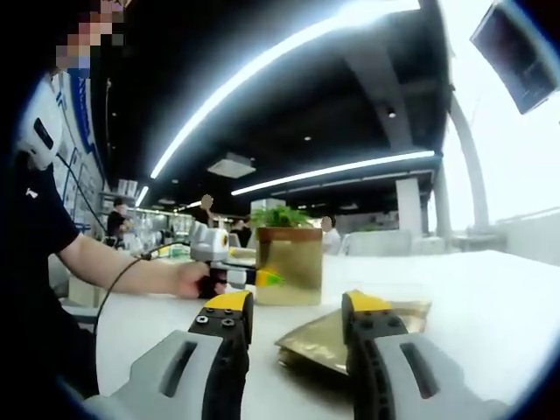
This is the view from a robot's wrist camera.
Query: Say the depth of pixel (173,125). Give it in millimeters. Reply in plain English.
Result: Measured from the camera, pixel (173,125) is 2661 mm away.
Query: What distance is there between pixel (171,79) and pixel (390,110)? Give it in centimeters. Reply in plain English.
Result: The segment joining pixel (171,79) and pixel (390,110) has a length of 335.4 cm.
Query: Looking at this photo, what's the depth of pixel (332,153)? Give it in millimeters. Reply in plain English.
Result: Seen from the camera, pixel (332,153) lies at a depth of 3943 mm.
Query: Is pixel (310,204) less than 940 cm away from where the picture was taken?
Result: Yes.
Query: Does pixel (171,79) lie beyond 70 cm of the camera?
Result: Yes.
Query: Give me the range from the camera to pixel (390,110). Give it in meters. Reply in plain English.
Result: Relative to the camera, pixel (390,110) sits at a depth of 2.390 m.
